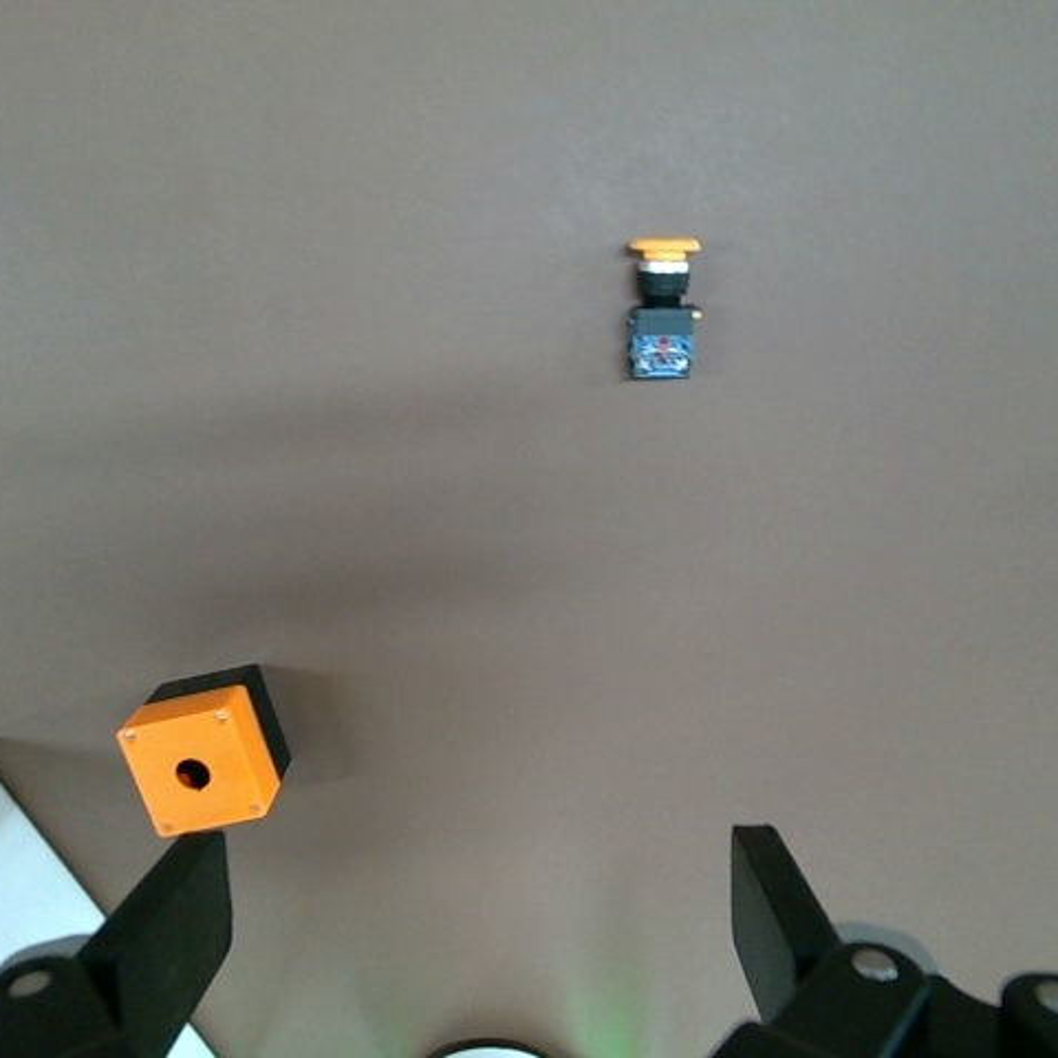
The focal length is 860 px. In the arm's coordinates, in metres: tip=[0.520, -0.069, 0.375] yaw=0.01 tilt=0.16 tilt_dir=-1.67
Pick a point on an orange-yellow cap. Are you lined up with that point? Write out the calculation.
Orange-yellow cap: pixel (664, 247)
Spot straight below the gripper: (521, 464)
Offset right in the picture ≈ 0.080 m
Offset up in the picture ≈ 0.125 m
Picture right, in the arm's axes = (cos(yaw), sin(yaw)) = (cos(0.01), sin(0.01)) = (1.000, 0.010)
Picture up, in the arm's axes = (-sin(yaw), cos(yaw)) = (-0.010, 1.000)
Move = offset right × picture right + offset up × picture up = 0.080 × (1.000, 0.010) + 0.125 × (-0.010, 1.000) = (0.079, 0.126) m
Target = tip + move = (0.520, -0.069) + (0.079, 0.126) = (0.599, 0.057) m
Length of the move = √(0.079² + 0.126²) = 0.149 m
Lined up (within 0.02 m)? 0.149 ≥ 0.02, so no
